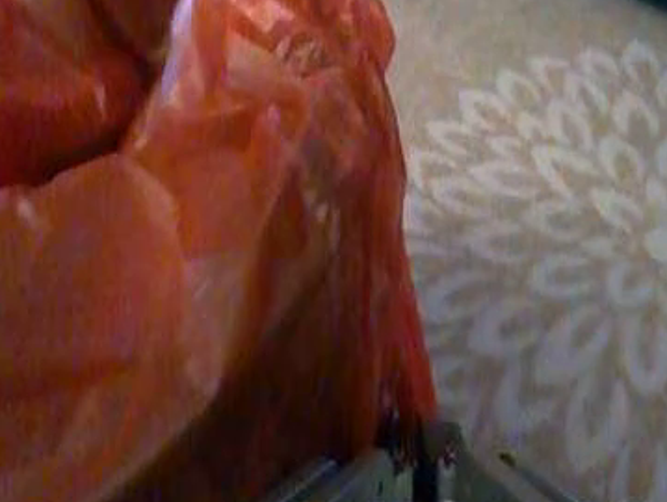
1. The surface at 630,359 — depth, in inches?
roughly 16.1 in
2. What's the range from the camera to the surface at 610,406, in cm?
roughly 39.2 cm
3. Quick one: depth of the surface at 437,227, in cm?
roughly 50.7 cm
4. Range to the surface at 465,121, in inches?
roughly 22.8 in
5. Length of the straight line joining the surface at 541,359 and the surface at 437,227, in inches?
roughly 5.0 in
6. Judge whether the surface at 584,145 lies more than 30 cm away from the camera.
yes
